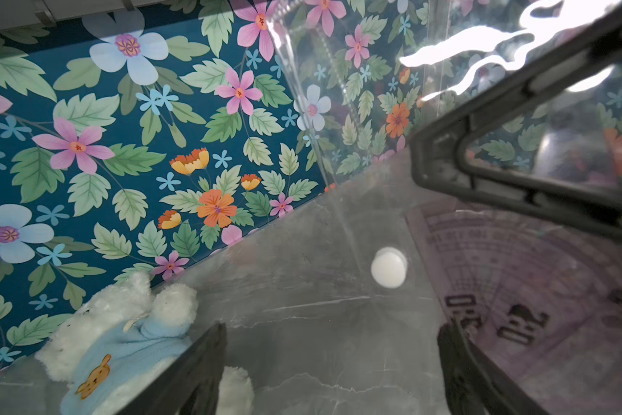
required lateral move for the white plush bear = left
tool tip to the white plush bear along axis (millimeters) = 135
